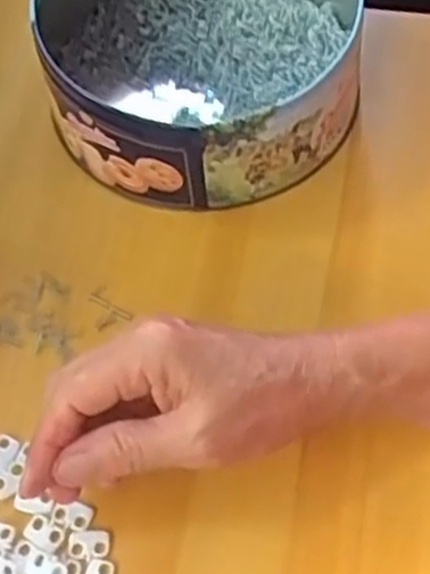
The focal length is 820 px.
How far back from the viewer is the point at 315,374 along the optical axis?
346 millimetres

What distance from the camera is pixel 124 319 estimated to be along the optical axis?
1.403 feet

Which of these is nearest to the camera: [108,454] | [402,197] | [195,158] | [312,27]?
[108,454]

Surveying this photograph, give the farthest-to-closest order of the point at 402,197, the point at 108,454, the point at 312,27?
the point at 312,27 → the point at 402,197 → the point at 108,454

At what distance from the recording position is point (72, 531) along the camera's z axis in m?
0.37

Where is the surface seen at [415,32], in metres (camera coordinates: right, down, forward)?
(0.131, -0.166, 0.533)

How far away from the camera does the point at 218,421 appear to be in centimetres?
33.2

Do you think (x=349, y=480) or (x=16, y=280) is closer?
(x=349, y=480)

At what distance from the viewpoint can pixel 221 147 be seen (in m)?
0.41

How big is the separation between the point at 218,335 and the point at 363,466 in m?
0.09

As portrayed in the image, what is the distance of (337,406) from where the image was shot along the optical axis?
35.4 cm

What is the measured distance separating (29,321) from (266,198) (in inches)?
5.74

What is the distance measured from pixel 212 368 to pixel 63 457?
7.4 centimetres

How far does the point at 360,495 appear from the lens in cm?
36.4

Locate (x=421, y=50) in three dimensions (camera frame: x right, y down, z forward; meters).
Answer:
(0.135, -0.154, 0.535)

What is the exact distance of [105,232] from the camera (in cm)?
45.1

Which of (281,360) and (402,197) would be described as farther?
(402,197)

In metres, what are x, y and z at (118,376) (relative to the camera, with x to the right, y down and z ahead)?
(-0.040, 0.037, 0.339)

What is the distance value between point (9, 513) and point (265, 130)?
0.728ft

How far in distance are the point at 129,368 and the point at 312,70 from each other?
25.0 cm

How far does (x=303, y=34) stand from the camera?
0.51 metres

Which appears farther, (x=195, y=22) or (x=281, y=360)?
(x=195, y=22)

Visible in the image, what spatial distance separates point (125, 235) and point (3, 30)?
17.6 cm
